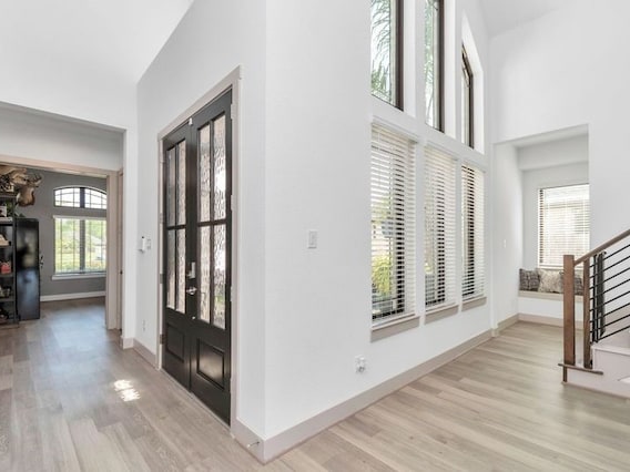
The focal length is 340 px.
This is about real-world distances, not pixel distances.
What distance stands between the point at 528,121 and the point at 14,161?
272 inches

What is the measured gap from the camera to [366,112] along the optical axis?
2.74 m

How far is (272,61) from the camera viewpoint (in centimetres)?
205

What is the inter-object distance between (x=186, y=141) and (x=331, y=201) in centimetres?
159

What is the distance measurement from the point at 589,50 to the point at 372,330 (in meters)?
4.59

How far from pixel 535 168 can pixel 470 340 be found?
3589 millimetres

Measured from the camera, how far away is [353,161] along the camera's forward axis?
2.61 m

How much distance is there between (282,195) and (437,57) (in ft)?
11.0

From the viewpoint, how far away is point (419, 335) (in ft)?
10.9

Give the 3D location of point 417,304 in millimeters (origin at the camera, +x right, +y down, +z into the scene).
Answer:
(1007, 672, 3319)

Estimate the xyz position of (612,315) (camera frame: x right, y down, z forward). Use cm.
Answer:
(358, 96, 409)

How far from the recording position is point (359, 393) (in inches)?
103

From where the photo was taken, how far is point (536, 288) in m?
5.76

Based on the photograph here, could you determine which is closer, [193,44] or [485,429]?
[485,429]

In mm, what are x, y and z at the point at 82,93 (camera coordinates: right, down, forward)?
(-2649, -1622, 3783)

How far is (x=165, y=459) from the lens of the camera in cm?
202

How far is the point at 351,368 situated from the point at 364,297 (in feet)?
1.78

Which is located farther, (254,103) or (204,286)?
(204,286)

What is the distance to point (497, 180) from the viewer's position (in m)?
5.12

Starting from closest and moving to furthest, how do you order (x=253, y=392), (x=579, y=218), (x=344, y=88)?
(x=253, y=392)
(x=344, y=88)
(x=579, y=218)

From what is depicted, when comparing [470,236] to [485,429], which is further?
[470,236]

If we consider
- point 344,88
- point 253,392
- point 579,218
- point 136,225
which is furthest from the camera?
point 579,218

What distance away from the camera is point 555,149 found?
5608 mm
